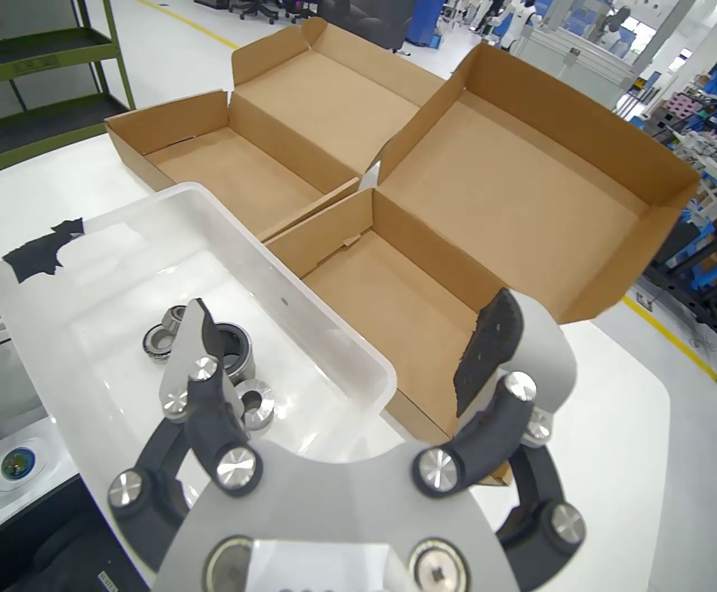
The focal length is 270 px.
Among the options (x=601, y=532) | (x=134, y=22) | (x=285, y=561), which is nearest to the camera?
(x=285, y=561)

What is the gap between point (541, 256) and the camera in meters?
0.33

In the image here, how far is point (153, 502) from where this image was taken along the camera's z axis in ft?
0.20

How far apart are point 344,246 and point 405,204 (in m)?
0.11

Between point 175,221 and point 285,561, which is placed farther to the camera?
point 175,221

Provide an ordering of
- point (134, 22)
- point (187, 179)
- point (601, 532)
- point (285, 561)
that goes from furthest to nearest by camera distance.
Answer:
point (134, 22), point (187, 179), point (601, 532), point (285, 561)

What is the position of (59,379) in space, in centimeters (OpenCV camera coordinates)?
(-28.3, 9.2, 24.2)

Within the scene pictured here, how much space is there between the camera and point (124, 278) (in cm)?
29.5

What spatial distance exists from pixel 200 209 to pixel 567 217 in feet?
1.49

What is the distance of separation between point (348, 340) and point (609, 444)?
15.46 inches

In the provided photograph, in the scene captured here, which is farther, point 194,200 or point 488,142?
point 488,142

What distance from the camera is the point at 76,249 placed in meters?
0.23

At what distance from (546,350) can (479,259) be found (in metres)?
0.30

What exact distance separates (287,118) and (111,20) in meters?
1.32

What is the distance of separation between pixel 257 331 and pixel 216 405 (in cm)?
24.6

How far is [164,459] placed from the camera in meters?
0.07

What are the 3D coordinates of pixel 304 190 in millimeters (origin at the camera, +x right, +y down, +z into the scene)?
(-77, -161, 452)

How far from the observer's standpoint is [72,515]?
0.651ft

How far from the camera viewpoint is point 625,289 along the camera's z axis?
0.861 ft

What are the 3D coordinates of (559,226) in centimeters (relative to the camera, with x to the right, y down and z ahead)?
(27.2, -7.6, 33.1)

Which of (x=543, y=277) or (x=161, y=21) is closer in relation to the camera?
(x=543, y=277)

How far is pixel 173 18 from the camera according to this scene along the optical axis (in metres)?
2.39

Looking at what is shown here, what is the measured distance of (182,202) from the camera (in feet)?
0.95
